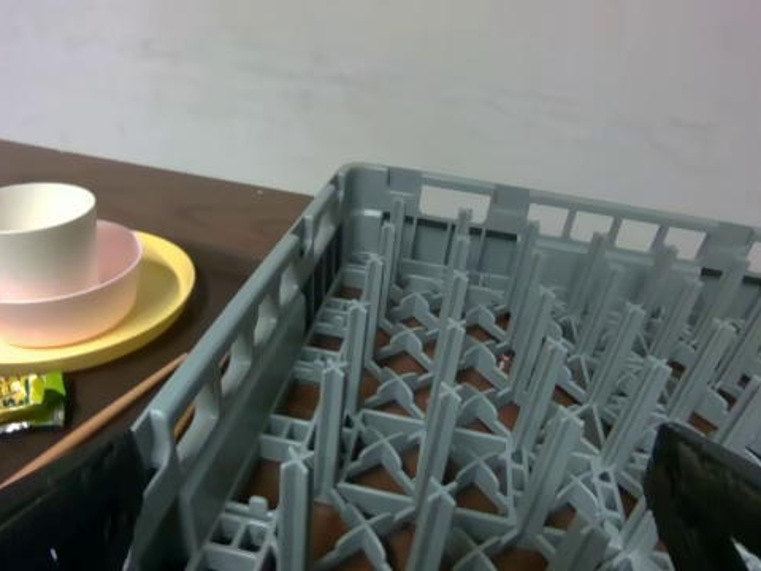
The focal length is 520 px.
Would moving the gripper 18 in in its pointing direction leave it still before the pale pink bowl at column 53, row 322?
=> no
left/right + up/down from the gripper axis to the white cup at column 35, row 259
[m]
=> 0.212 m to the left, 0.043 m down
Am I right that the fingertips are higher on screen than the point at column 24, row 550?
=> yes
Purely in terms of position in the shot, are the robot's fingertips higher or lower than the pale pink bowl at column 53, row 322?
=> lower
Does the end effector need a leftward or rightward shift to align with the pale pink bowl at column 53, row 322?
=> left
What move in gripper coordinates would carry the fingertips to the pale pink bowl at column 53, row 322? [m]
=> 0.213 m to the left, 0.087 m down, 0.212 m forward
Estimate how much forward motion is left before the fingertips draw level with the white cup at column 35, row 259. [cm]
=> 21.3 cm
